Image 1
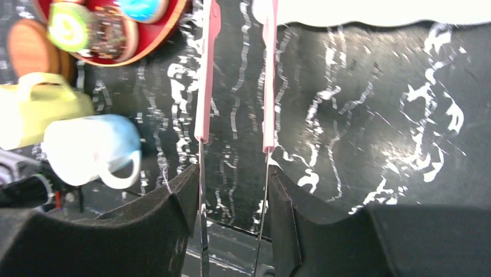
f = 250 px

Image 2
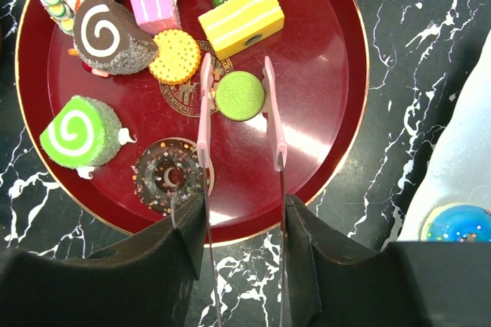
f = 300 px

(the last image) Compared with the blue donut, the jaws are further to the left in the image.
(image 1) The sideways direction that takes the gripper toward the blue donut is left.
